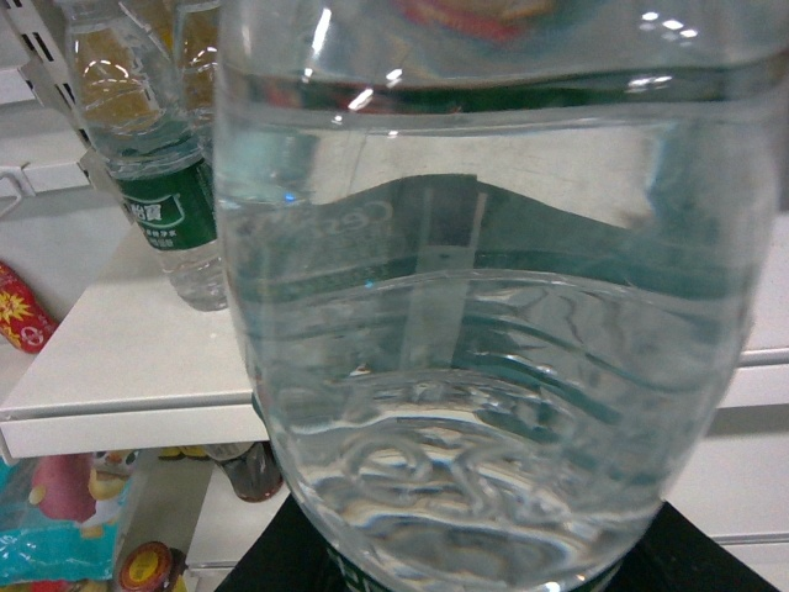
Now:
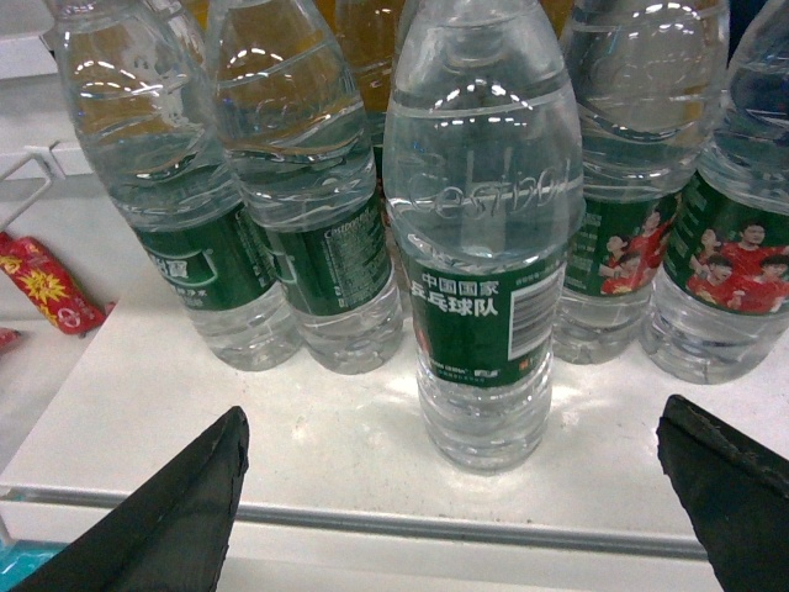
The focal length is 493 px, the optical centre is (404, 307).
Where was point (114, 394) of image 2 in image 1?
[96, 339]
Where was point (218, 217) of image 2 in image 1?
[184, 168]
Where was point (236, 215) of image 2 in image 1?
[197, 168]
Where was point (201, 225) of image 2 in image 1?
[171, 173]
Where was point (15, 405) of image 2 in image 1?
out of view
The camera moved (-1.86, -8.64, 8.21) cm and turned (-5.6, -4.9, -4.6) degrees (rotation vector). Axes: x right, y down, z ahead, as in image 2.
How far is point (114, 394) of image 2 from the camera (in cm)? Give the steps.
Same point in image 1: (96, 339)
Lens distortion: small
With the camera's turn undone = (96, 339) rotated by (5.6, 4.9, 4.6) degrees = (152, 268)
Shift in y = 268 - 394 = -126 px
Pixels from centre = 268 - 307 = -39 px
Depth = (focal length * move down - pixels from centre * move ahead) / shift = (493 * (-8.64) - (-39) * 8.21) / (-126) = (-4259.52 - (-320.19)) / (-126) = -3939.33 / (-126) = 31.3 cm
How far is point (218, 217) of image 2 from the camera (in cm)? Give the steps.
Same point in image 1: (184, 168)
Lens distortion: small
With the camera's turn undone = (184, 168) rotated by (5.6, 4.9, 4.6) degrees = (240, 104)
Shift in y = 104 - 217 = -113 px
Pixels from centre = 104 - 307 = -203 px
Depth = (focal length * move down - pixels from centre * move ahead) / shift = (493 * (-8.64) - (-203) * 8.21) / (-113) = (-4259.52 - (-1666.63)) / (-113) = -2592.89 / (-113) = 22.9 cm
